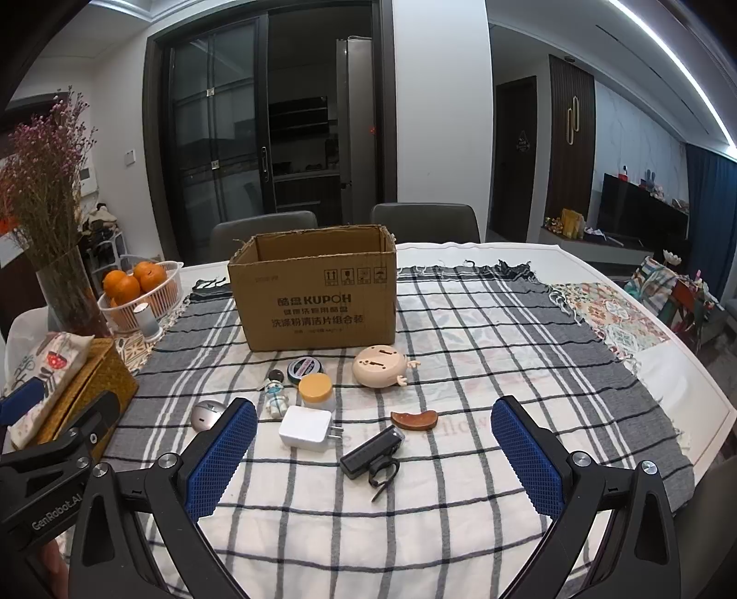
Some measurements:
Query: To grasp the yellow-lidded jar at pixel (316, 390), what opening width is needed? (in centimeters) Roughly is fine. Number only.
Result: 4
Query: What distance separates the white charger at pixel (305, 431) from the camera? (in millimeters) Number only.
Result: 281
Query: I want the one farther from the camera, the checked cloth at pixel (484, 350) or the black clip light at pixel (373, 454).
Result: checked cloth
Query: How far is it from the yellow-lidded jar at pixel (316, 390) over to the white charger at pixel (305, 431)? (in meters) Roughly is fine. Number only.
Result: 0.05
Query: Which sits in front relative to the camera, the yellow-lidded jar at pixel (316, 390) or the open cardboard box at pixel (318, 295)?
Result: yellow-lidded jar
